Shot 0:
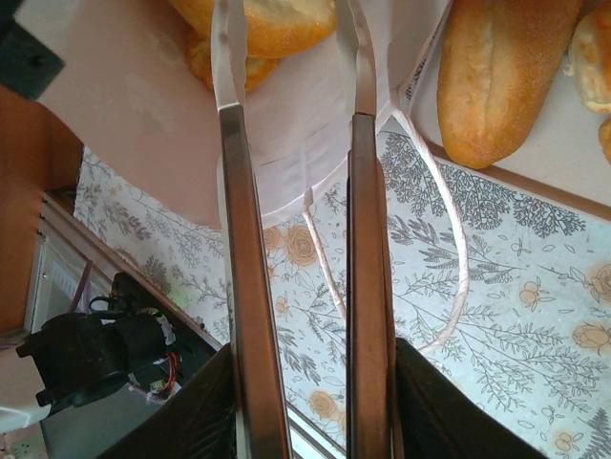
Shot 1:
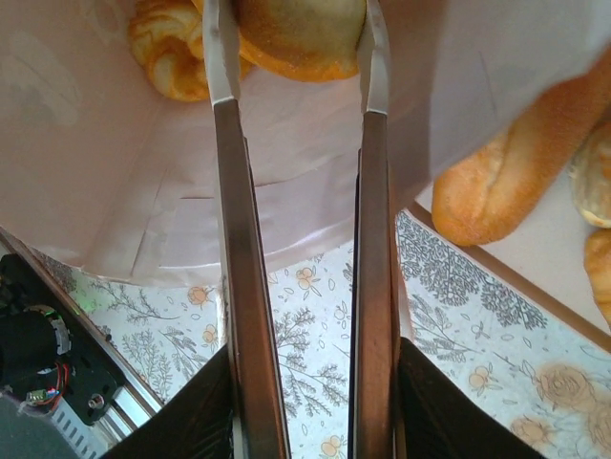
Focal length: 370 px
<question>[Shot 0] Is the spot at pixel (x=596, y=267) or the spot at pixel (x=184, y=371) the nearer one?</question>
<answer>spot at pixel (x=596, y=267)</answer>
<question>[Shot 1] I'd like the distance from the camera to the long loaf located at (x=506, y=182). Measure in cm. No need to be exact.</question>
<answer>20</answer>
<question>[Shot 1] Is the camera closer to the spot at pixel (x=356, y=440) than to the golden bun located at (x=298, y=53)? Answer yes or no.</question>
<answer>Yes</answer>
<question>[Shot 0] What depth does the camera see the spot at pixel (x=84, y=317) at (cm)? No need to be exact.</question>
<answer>38</answer>
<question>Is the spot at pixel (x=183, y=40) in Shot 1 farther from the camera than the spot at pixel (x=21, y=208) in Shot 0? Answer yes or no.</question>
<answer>No</answer>
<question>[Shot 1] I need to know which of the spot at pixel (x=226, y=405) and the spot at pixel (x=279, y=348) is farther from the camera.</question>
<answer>spot at pixel (x=279, y=348)</answer>
